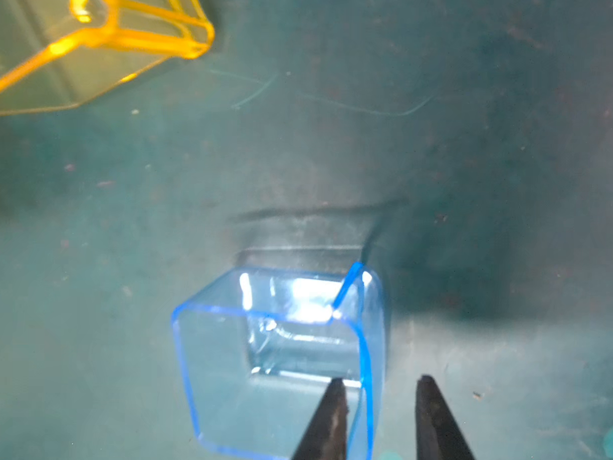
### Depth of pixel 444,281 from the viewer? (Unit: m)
0.11 m

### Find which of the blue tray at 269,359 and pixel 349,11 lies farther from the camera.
the blue tray at 269,359

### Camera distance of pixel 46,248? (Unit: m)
0.15 m

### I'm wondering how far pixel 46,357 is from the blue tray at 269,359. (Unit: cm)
10 cm

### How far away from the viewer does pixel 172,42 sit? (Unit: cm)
10 cm

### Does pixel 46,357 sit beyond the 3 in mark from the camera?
yes

